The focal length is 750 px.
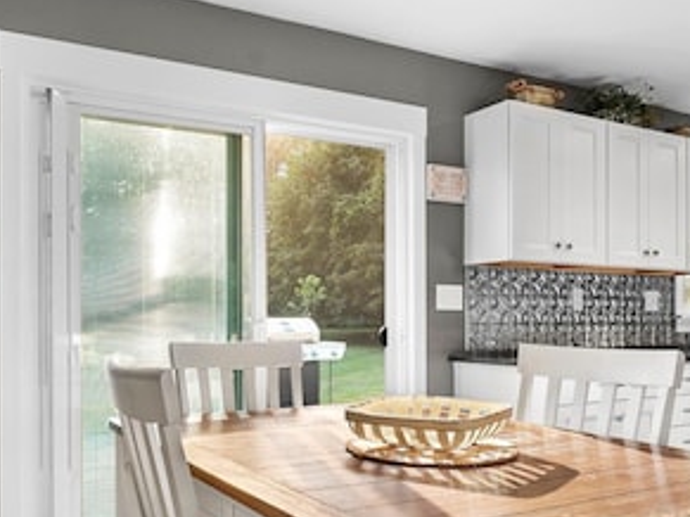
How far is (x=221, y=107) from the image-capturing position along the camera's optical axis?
127 inches

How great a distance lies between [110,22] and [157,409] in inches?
90.6

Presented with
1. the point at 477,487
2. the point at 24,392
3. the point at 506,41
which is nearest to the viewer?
the point at 477,487

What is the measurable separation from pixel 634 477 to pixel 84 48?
249cm

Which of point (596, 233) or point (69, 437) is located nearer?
point (69, 437)

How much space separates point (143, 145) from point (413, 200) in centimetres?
138

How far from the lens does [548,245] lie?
395 cm

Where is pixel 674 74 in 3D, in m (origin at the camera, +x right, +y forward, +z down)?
(1.84, 4.35, -1.02)

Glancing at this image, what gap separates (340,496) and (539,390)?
2.25 metres

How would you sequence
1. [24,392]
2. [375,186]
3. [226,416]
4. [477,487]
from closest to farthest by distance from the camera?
[477,487] < [226,416] < [24,392] < [375,186]

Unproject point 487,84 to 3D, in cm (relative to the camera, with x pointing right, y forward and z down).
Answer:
(76, 416, -94)

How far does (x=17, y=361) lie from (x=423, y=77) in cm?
241

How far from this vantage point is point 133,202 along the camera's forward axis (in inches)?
121

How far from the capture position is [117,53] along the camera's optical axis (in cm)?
299

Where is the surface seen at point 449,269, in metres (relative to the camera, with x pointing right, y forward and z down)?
(0.54, 3.95, 0.06)

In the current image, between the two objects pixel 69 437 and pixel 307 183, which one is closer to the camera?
pixel 69 437

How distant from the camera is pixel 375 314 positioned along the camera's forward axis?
4.24 meters

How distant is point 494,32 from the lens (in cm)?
368

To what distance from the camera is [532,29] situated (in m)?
3.67

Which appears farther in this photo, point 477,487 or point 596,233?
point 596,233

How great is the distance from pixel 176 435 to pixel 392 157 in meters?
2.87

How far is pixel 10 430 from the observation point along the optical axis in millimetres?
2642

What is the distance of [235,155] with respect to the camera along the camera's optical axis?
332cm
